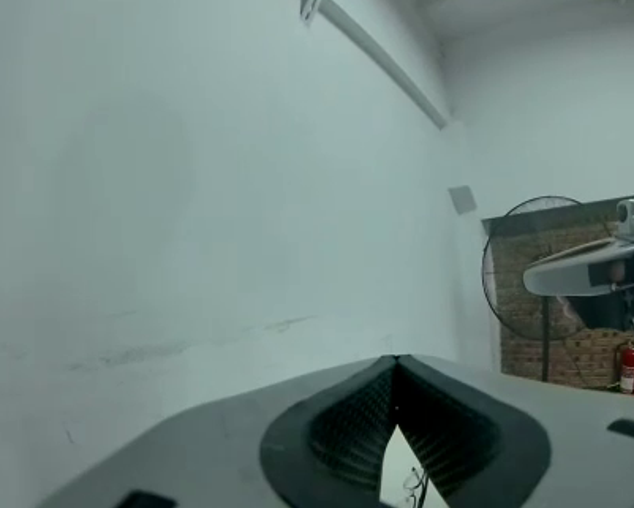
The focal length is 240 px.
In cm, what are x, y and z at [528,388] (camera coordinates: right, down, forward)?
(6.5, 4.7, 5.2)

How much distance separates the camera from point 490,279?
4.769 ft

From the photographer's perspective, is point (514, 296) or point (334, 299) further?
point (514, 296)

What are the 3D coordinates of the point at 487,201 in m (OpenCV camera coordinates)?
(1.164, -0.365, 1.338)

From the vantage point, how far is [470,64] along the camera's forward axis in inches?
53.05

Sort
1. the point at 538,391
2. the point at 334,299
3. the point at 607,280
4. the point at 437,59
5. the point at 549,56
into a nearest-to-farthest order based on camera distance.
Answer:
the point at 538,391 < the point at 607,280 < the point at 334,299 < the point at 549,56 < the point at 437,59

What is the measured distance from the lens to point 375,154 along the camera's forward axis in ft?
2.841

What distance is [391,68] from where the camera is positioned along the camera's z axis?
97.3 centimetres

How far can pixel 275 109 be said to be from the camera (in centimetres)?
58.1

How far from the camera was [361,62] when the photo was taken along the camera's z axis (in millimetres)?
852

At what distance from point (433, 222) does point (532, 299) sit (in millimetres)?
1036

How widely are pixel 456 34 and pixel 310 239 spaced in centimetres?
237.7

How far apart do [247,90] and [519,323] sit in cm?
206.1

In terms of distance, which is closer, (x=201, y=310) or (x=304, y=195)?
(x=201, y=310)

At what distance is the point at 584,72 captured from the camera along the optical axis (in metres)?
0.693

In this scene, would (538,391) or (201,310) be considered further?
(201,310)

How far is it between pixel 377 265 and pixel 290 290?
0.359 m

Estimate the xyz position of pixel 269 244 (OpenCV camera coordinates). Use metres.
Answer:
(-0.108, -0.021, 0.560)

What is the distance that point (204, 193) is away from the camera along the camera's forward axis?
473mm

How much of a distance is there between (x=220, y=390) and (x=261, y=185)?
436mm

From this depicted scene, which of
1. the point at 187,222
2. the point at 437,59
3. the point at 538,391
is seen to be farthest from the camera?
the point at 437,59

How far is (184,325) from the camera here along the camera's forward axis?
1.413 ft

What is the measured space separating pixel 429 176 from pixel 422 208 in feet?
0.816
